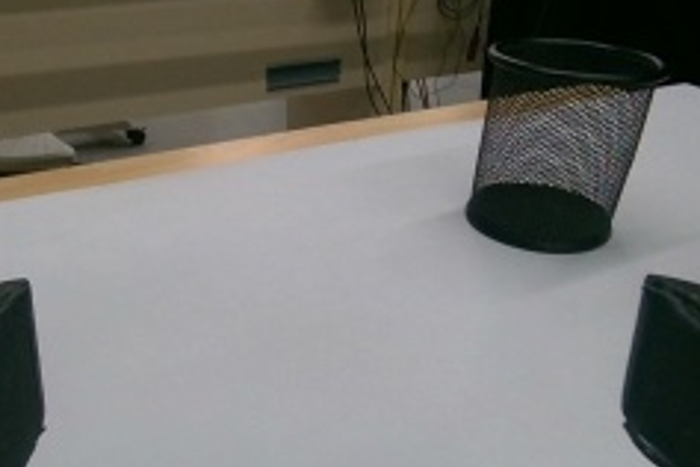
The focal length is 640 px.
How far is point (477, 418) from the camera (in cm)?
24.5
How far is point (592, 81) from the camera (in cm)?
30.9
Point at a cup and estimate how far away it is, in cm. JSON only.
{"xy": [568, 84], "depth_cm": 31.4}
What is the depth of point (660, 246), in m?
0.360
